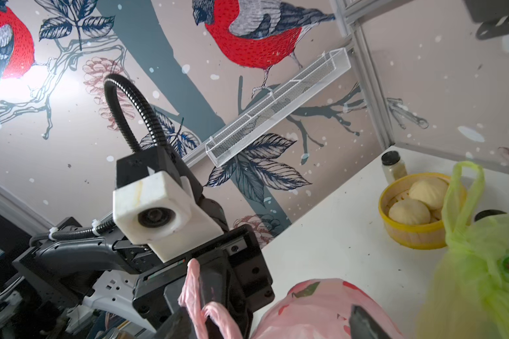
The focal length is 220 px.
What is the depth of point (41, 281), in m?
0.33
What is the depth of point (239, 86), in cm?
64.4
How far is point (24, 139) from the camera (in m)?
0.55
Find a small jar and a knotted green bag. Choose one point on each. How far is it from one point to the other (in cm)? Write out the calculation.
Small jar: pixel (393, 165), depth ≈ 56.0 cm
Knotted green bag: pixel (496, 286), depth ≈ 22.4 cm
Offset across the image ≈ 17.4 cm
Depth offset = 56.0 - 22.4 = 33.6 cm
Straight-line distance = √(offset across the image² + depth offset²) = √(17.4² + 33.6²) = 37.8 cm
